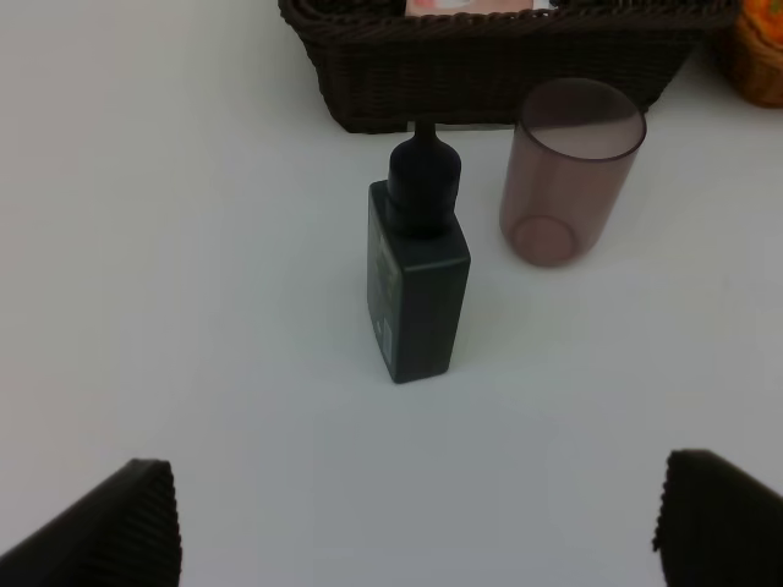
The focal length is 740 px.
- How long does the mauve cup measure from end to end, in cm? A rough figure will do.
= 11
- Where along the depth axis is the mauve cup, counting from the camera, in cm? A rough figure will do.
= 41
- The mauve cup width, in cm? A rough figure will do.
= 6
